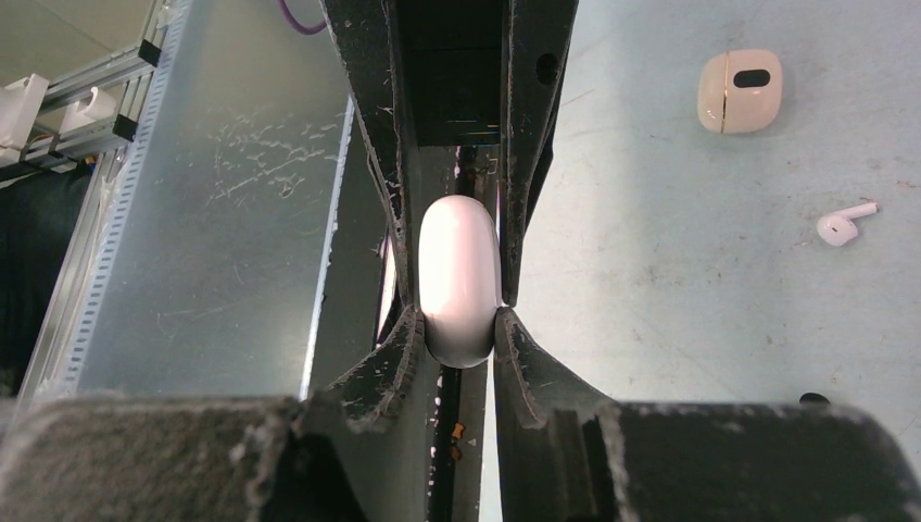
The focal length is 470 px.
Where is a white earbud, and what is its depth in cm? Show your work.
Position in the image: (835, 227)
Edge pixels: (821, 236), (878, 208)
Apparent span = √((878 - 821)² + (236 - 208)²) = 64 px
True span ≈ 3.4 cm
Distance from the camera = focal length × true span / apparent span = 470 × 3.4 / 64 = 25.0 cm
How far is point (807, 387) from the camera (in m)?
0.241
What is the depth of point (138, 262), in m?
0.539
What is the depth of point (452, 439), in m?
0.328
